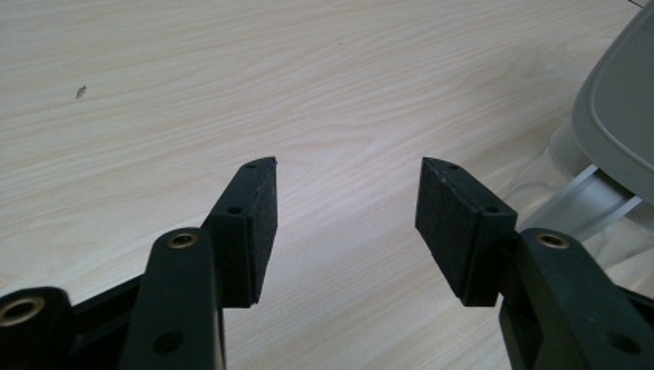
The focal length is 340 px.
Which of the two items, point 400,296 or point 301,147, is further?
point 301,147

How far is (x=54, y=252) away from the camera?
186 millimetres

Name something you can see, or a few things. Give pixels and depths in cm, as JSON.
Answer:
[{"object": "grey lid", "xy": [617, 116], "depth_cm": 12.8}]

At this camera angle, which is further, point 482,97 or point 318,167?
point 482,97

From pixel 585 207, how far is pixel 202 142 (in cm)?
23.0

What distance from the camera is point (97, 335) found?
2.45 inches

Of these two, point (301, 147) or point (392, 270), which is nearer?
point (392, 270)

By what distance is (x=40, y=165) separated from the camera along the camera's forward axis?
218 mm

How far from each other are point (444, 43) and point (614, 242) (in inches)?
10.48

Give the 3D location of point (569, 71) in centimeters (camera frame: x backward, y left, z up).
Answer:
(-35.7, -26.4, 12.1)

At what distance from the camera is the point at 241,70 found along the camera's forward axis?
298mm

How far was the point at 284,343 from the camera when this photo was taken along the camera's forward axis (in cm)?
17.3

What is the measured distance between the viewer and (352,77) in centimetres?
30.8

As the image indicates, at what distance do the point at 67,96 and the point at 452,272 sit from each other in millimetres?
302

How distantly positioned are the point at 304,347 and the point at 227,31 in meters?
0.298

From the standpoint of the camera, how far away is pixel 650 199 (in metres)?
0.130

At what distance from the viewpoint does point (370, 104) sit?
28.9 cm

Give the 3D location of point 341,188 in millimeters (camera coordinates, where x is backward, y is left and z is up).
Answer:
(-233, -11, -3)
